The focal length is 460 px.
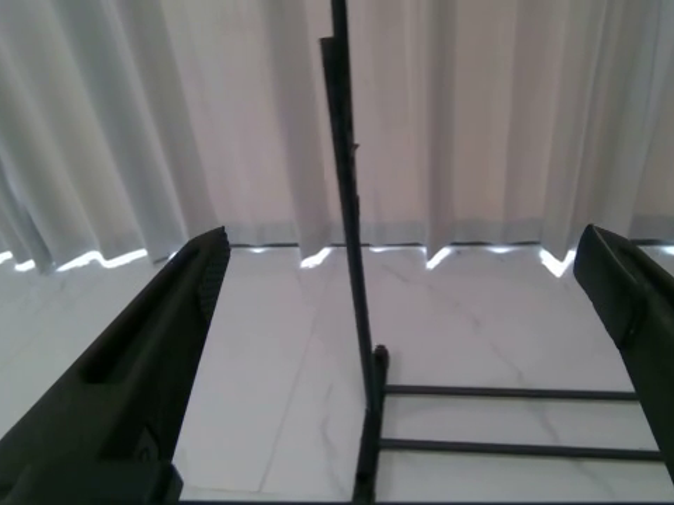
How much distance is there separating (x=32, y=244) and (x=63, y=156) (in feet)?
1.211

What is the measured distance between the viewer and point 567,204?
1.339m

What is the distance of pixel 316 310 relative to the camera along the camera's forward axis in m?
1.349

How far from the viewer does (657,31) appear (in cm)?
107.6

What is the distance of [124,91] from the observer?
1.422 metres

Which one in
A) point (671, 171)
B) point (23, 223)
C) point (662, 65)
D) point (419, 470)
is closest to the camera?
point (419, 470)

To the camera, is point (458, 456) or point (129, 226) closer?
point (458, 456)

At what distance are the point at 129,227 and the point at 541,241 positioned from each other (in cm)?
141.7

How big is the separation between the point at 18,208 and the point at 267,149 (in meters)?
0.899

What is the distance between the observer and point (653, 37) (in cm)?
108.3

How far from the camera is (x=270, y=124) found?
4.569 ft

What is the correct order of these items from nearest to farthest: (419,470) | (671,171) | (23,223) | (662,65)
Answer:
(419,470), (662,65), (671,171), (23,223)

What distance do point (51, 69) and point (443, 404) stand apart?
1.459m

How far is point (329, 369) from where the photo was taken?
44.95 inches

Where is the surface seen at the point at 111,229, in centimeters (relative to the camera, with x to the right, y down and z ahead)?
(-79.3, -8.2, 167.3)

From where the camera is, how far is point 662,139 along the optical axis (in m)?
1.244

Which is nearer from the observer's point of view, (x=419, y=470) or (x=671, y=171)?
(x=419, y=470)

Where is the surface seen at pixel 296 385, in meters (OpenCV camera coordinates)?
(-0.093, 0.321, 1.114)

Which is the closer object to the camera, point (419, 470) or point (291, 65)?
point (419, 470)

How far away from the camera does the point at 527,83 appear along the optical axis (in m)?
1.241

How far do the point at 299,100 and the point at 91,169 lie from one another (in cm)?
75.0

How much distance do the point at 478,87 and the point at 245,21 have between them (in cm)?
67.0

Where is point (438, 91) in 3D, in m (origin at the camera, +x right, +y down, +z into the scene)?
(0.289, -0.452, 1.268)
